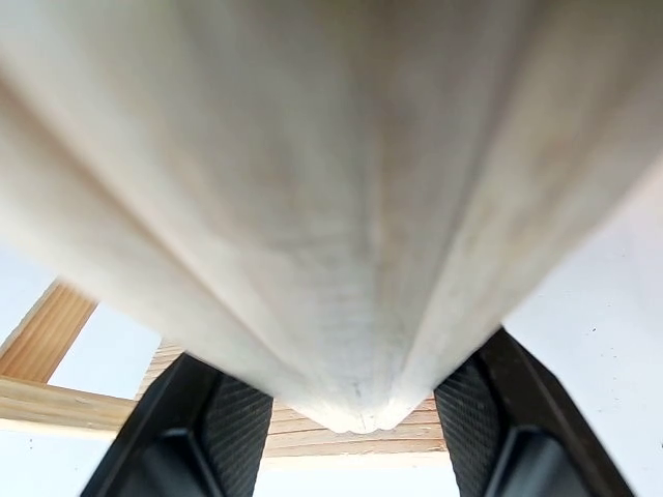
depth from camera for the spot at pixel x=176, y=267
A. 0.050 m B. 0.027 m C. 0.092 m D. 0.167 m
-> A
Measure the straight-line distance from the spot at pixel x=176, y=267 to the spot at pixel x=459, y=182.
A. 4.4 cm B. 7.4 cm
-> A
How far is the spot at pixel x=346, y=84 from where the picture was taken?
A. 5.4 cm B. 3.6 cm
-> B
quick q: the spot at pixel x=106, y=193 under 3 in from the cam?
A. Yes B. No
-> A
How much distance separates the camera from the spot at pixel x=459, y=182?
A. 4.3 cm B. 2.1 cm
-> A
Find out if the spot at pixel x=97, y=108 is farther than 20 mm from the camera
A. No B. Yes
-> B
